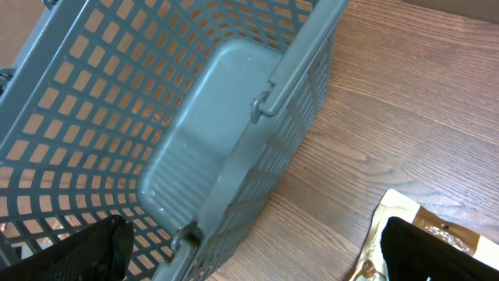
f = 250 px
(1) I'm aiming for the grey plastic basket at [164, 97]: left or right from here?
Solution: left
(2) fingertips to the grey plastic basket at [164, 97], forward component along the tool axis only? In centimeters, please. Just the number.
Solution: 35.4
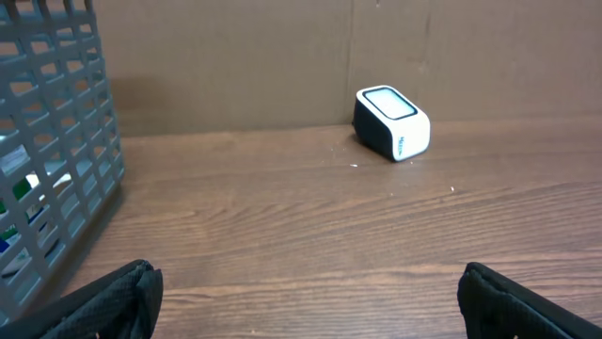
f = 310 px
(3) I'm aiming for the grey basket at [59, 144]: left or right from here?
Solution: left
(4) fingertips to the grey basket at [59, 144], forward component along the tool axis only? In centimeters, please. Just the number.
Solution: 17.3
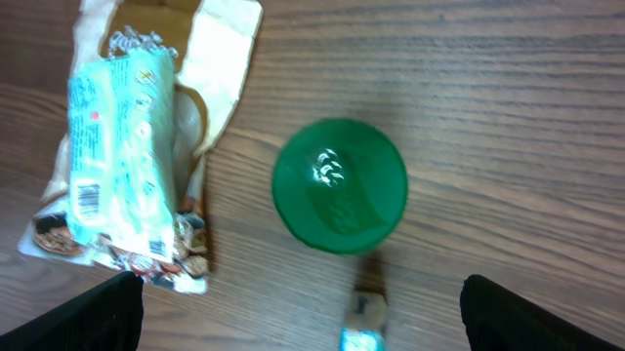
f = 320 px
(5) I'm aiming for the mint-green Kleenex pack at [122, 193]: left or right from here?
Solution: left
(6) fingertips to the mint-green Kleenex pack at [122, 193], forward component along the tool axis only? In centimeters, please. Just the number.
Solution: 10.0
